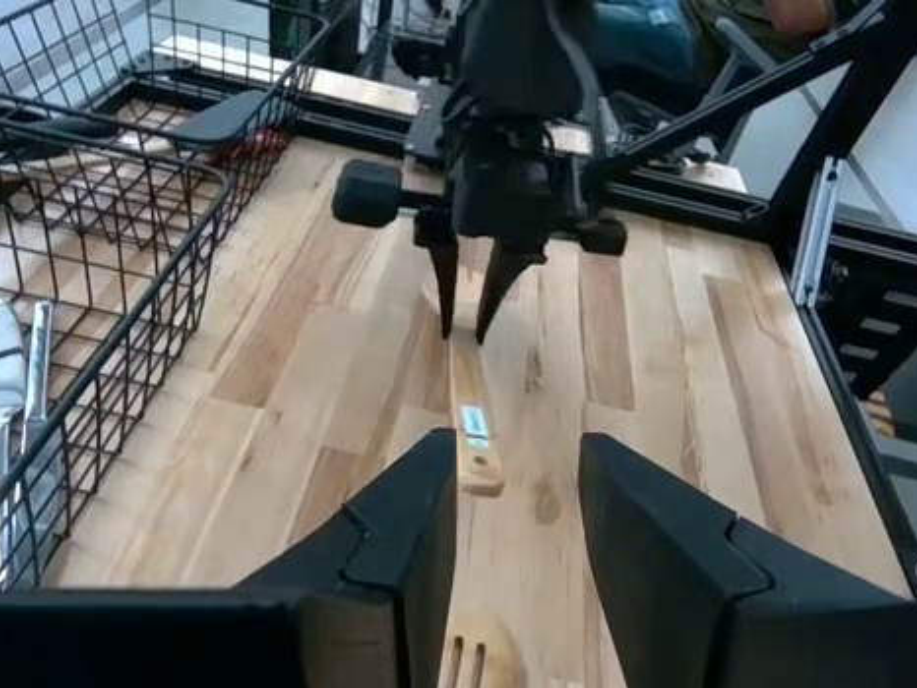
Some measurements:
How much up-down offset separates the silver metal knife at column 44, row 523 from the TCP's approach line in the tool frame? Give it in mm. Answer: Down by 146 mm
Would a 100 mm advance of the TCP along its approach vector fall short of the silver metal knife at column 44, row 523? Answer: Yes
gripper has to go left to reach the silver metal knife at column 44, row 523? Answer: Yes
